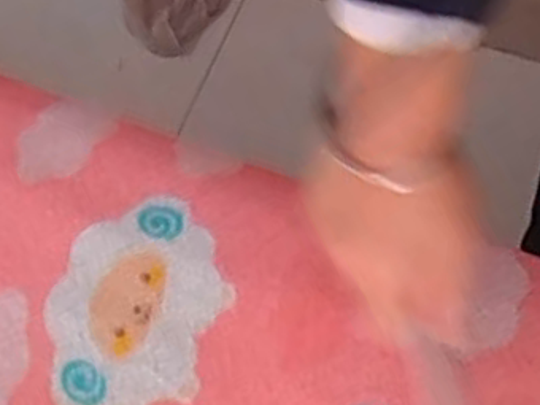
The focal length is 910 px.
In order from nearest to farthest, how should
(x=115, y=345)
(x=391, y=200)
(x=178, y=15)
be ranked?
(x=391, y=200) → (x=115, y=345) → (x=178, y=15)

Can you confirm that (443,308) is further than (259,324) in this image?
No

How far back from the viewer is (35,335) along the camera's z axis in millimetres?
564

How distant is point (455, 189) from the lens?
0.466 meters

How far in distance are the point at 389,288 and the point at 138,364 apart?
0.551ft

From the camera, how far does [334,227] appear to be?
0.491m

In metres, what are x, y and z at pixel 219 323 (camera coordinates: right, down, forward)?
(-0.032, 0.076, 0.572)

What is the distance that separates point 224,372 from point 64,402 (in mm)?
99

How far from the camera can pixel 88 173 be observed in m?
0.612

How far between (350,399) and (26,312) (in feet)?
0.689

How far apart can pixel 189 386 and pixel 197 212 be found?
11.6 cm

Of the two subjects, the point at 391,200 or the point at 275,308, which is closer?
the point at 391,200

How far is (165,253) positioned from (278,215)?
79 mm

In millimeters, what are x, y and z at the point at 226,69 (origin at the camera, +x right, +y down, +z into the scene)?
(-60, -181, 1234)

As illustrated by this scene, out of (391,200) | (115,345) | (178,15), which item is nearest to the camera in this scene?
(391,200)

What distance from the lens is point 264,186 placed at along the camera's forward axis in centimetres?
62.5

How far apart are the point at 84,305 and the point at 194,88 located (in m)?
0.680

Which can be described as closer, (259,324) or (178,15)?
(259,324)

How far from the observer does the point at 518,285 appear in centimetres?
59.9

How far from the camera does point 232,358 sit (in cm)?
56.2

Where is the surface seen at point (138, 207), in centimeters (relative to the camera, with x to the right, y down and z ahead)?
(-8.8, 0.3, 60.3)

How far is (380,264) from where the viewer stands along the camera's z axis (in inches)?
19.32

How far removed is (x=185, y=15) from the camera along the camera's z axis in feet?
3.917
